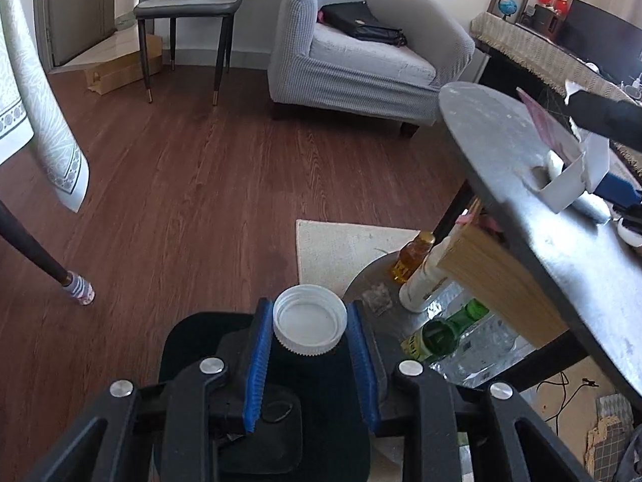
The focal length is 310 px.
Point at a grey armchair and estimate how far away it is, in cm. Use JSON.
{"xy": [361, 48], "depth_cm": 90.9}
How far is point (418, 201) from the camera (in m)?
1.00
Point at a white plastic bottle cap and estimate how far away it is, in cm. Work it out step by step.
Pixel: (309, 320)
Opposite edges: (309, 284), (309, 356)
Apparent span = 356 - 284 = 72 px
Physical span ≈ 3.1 cm
Depth = focal length * physical span / apparent span = 310 * 3.1 / 72 = 13.3 cm
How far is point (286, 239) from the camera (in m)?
0.78
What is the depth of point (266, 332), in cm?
10.4
